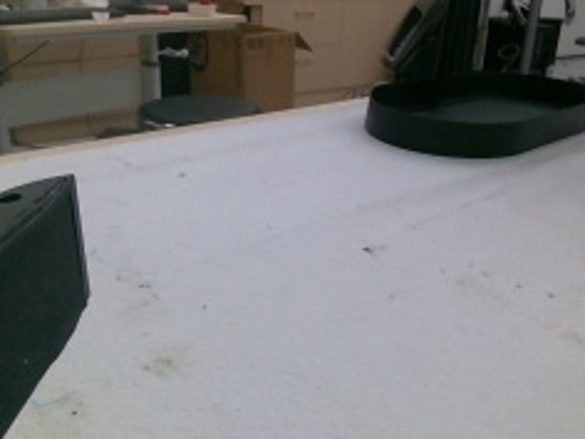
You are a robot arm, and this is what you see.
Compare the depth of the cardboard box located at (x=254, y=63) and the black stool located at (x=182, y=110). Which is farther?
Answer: the cardboard box
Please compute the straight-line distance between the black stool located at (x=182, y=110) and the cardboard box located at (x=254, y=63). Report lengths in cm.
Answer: 104.7 centimetres
